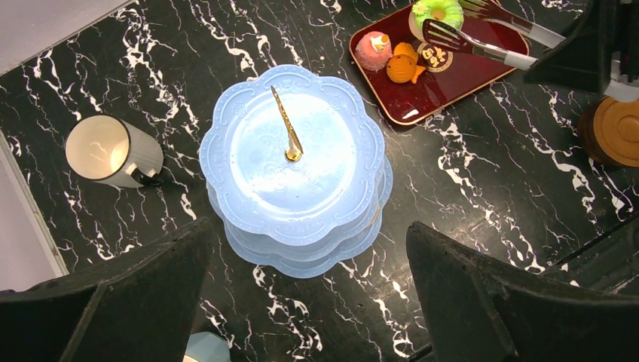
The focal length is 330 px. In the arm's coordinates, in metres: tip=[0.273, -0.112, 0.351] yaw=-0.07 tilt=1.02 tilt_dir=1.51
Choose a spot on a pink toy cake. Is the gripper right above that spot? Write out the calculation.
Pink toy cake: at (374, 49)
Where the gripper would land: (312, 226)
Gap right in the image ≈ 0.088 m
Gap up in the image ≈ 0.261 m
Image right, in the arm's axes = (cos(yaw), sin(yaw)) = (cos(-0.07), sin(-0.07)) = (0.998, -0.070)
Image up, in the arm's axes = (-sin(yaw), cos(yaw)) = (0.070, 0.998)
Move = gap right × image right + gap up × image up = 0.088 × (0.998, -0.070) + 0.261 × (0.070, 0.998) = (0.106, 0.254) m
Target = tip + move = (0.273, -0.112) + (0.106, 0.254) = (0.379, 0.142) m
Distance to move = √(0.106² + 0.254²) = 0.275 m
Lined up (within 0.02 m)? 0.275 ≥ 0.02, so no
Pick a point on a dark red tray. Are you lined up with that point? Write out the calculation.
Dark red tray: at (411, 101)
Where the gripper would land: (312, 226)
Gap right in the image ≈ 0.149 m
Gap up in the image ≈ 0.193 m
Image right, in the arm's axes = (cos(yaw), sin(yaw)) = (cos(-0.07), sin(-0.07)) = (0.998, -0.070)
Image up, in the arm's axes = (-sin(yaw), cos(yaw)) = (0.070, 0.998)
Move = gap right × image right + gap up × image up = 0.149 × (0.998, -0.070) + 0.193 × (0.070, 0.998) = (0.162, 0.182) m
Target = tip + move = (0.273, -0.112) + (0.162, 0.182) = (0.435, 0.070) m
Distance to move = √(0.162² + 0.182²) = 0.244 m
Lined up (within 0.02 m)? 0.244 ≥ 0.02, so no
